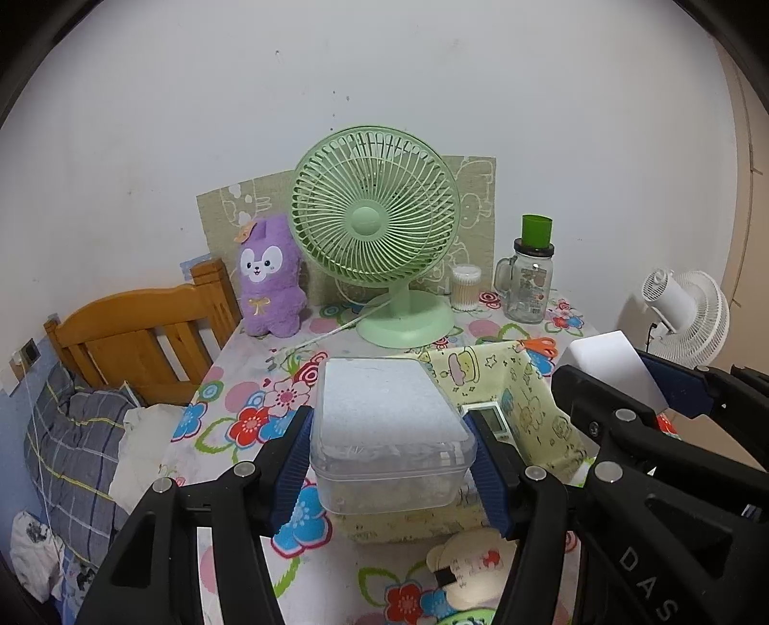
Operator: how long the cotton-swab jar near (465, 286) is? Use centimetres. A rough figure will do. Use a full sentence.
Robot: The object referred to as the cotton-swab jar near (465, 286) is roughly 9 centimetres long.
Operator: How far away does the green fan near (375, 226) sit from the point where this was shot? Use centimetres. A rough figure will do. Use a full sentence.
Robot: Along the camera's viewing axis, the green fan near (375, 226) is 32 centimetres out.
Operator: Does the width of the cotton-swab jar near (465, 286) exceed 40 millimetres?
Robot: Yes.
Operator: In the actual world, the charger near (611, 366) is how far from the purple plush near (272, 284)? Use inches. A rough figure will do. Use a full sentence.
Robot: Measured point to point, the charger near (611, 366) and the purple plush near (272, 284) are 19 inches apart.
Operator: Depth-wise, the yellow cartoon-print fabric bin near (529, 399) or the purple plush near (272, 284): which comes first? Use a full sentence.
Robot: Of the two, the yellow cartoon-print fabric bin near (529, 399) and the purple plush near (272, 284), the one nearest the camera is the yellow cartoon-print fabric bin.
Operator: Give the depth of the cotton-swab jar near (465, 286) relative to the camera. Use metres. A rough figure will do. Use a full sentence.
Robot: The range from the camera to the cotton-swab jar near (465, 286) is 0.52 metres.
